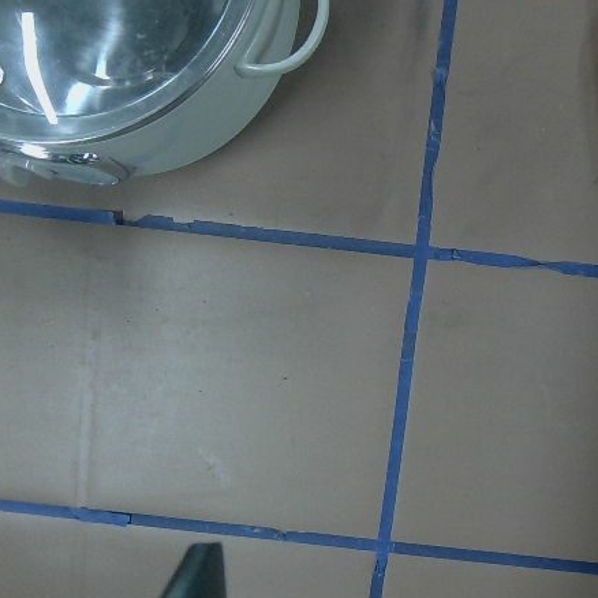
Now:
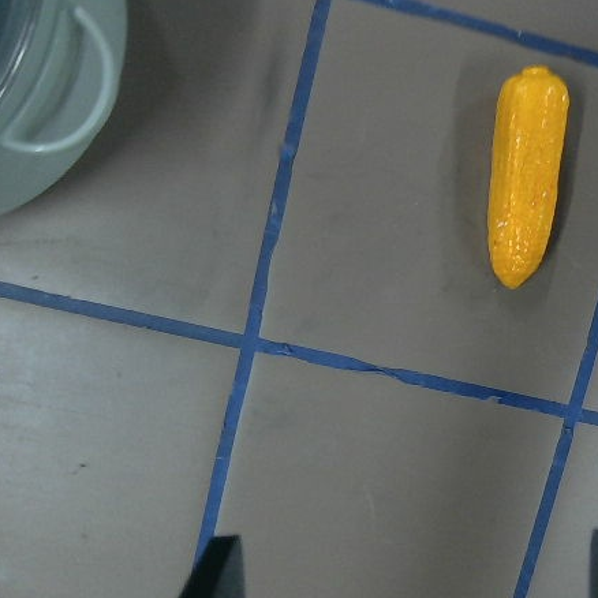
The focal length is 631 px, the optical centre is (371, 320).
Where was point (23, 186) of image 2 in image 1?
[234, 121]
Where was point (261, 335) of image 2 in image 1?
[431, 243]
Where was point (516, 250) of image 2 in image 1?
out of view
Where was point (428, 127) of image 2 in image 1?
[565, 34]
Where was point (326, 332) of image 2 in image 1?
[490, 234]
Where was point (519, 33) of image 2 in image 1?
out of view
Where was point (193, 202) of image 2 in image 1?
[361, 130]
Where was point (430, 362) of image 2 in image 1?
[587, 252]
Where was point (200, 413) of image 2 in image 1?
[382, 320]
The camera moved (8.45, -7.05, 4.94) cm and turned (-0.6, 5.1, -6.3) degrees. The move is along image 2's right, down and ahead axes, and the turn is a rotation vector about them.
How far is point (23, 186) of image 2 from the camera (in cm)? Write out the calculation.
In image 1: (234, 121)
Lens distortion: small
With the camera's turn undone = (234, 121) rotated by (0.6, -5.1, 6.3) degrees = (197, 92)
Disparity in x = 197 - 23 = 174 px
Pixels from centre = 197 - 371 = -174 px
Depth = (focal length × move right - pixels from centre × move ahead) / disparity = (631 × 8.45 - (-174) × 4.94) / 174 = (5331.95 - (-859.56)) / 174 = 6191.51 / 174 = 35.6 cm
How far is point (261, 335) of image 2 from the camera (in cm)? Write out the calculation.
In image 1: (431, 243)
Lens distortion: small
With the camera's turn undone = (431, 243) rotated by (0.6, -5.1, 6.3) degrees = (383, 241)
Disparity in x = 383 - 261 = 122 px
Pixels from centre = 383 - 371 = 12 px
Depth = (focal length × move right - pixels from centre × move ahead) / disparity = (631 × 8.45 - 12 × 4.94) / 122 = (5331.95 - 59.28) / 122 = 5272.67 / 122 = 43.2 cm
